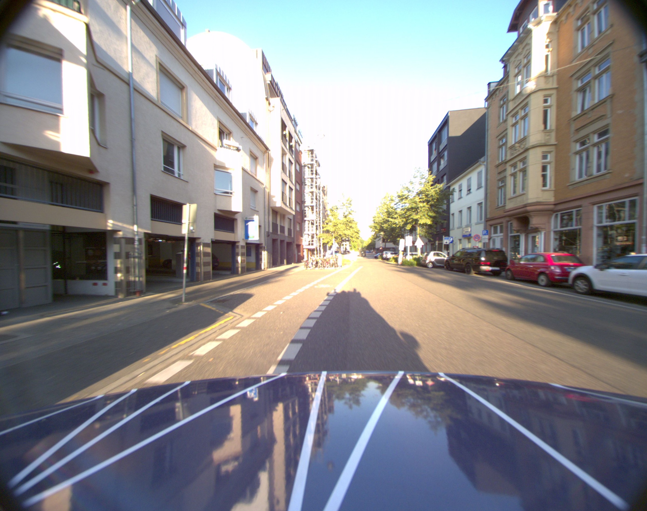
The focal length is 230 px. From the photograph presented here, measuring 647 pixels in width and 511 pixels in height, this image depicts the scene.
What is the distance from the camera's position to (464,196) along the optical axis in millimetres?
26008

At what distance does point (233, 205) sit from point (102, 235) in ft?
20.8

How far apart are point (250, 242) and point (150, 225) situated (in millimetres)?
8542

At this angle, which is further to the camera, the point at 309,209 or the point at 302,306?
the point at 309,209

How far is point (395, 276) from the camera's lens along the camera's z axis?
14.3 m

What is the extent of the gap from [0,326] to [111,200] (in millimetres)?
4087

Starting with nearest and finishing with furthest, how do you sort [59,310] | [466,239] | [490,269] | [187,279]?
[59,310]
[187,279]
[490,269]
[466,239]

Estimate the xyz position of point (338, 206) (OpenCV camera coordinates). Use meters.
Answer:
(2.12, -8.22, 36.46)

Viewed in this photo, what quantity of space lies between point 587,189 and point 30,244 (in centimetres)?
2329

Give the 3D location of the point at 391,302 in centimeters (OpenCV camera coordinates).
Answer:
(226, 150, 769)

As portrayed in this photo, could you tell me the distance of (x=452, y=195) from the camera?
29301 mm

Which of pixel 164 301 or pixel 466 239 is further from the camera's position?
pixel 466 239

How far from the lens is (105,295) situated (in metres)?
8.04

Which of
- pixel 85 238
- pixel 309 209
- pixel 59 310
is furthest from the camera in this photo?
pixel 309 209

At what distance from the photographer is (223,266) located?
2032 centimetres

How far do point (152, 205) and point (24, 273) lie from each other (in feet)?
13.2

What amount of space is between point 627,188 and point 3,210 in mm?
21607

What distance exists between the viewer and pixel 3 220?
5205 mm

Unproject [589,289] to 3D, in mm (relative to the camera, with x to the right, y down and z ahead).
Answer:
(8876, 1043, 7615)

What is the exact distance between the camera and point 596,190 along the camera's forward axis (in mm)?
11546

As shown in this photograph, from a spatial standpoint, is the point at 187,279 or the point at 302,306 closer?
the point at 302,306

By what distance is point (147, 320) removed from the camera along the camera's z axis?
5.87 meters

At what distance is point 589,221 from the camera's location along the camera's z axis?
12014 millimetres
